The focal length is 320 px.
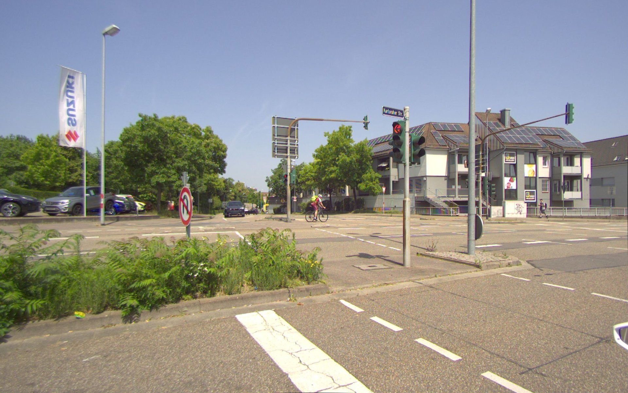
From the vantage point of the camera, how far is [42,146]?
111 feet

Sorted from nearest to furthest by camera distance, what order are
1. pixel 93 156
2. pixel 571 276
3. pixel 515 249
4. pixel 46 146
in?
pixel 571 276 → pixel 515 249 → pixel 46 146 → pixel 93 156

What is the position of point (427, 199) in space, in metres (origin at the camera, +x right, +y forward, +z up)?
(12.68, 36.80, -0.03)

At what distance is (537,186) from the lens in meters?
42.3

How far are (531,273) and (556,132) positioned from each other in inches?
1951

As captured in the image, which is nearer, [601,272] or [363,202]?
[601,272]

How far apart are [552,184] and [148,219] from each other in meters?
53.1

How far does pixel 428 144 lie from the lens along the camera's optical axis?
38.8 m

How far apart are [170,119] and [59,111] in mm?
8937

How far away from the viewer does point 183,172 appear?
2415cm

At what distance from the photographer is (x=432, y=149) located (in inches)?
1546

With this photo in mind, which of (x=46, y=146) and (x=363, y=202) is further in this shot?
(x=363, y=202)

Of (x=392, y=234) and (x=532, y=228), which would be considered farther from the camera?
(x=532, y=228)

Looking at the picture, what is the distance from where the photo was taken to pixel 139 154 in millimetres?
25410

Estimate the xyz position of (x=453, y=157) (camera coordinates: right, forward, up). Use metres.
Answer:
(16.28, 38.32, 4.69)

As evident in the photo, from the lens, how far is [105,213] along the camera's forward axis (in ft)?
68.7

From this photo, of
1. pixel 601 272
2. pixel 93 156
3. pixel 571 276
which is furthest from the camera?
pixel 93 156

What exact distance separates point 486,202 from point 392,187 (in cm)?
1160

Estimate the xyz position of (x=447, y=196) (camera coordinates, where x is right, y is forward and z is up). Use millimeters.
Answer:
(15549, 38087, 264)

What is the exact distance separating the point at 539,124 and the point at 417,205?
24.5 m

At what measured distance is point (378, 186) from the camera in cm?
3963

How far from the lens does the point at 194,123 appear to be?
54.9 meters

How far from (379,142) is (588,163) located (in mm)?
35059
